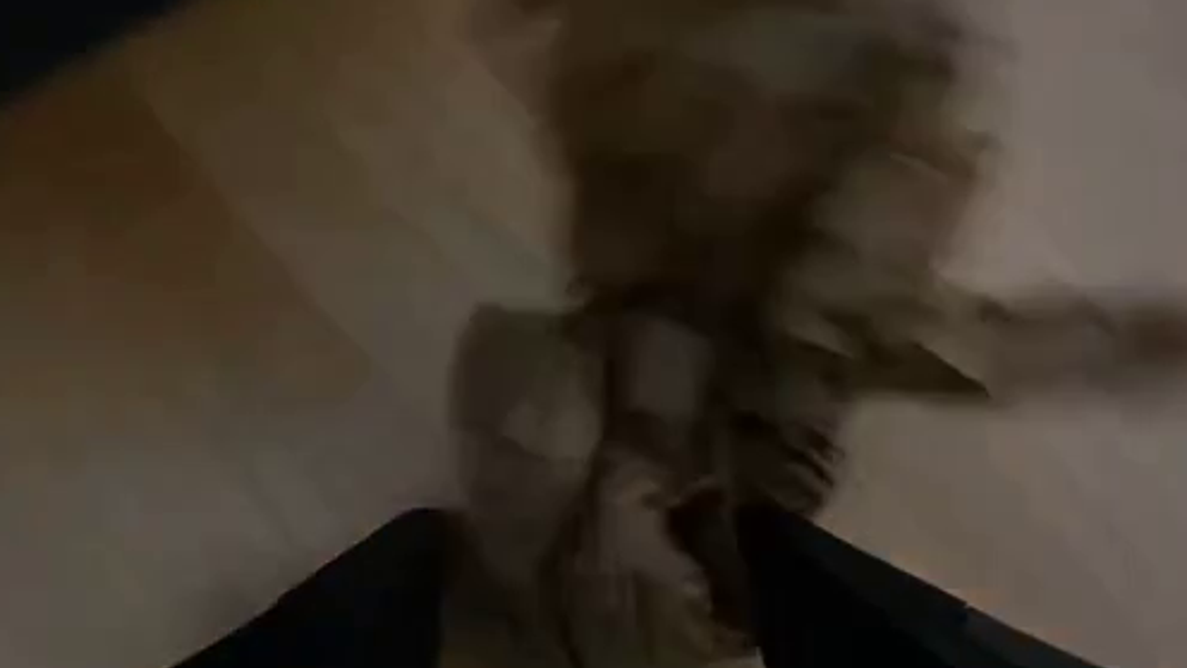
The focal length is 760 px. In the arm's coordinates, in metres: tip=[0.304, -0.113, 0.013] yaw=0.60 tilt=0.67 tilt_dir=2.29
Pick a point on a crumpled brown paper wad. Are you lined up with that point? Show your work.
Crumpled brown paper wad: pixel (664, 489)
Spot straight below the gripper: (590, 542)
Error right in the picture ≈ 0.010 m
Error up in the picture ≈ 0.005 m
Picture right, in the arm's axes = (cos(yaw), sin(yaw)) = (cos(0.60), sin(0.60)) = (0.825, 0.565)
Picture up, in the arm's axes = (-sin(yaw), cos(yaw)) = (-0.565, 0.825)
Move = error right × picture right + error up × picture up = 0.010 × (0.825, 0.565) + 0.005 × (-0.565, 0.825) = (0.005, 0.010) m
Target = tip + move = (0.304, -0.113) + (0.005, 0.010) = (0.309, -0.103) m
Length of the move = √(0.005² + 0.010²) = 0.011 m
Lined up (within 0.02 m)? 0.011 < 0.02, so yes
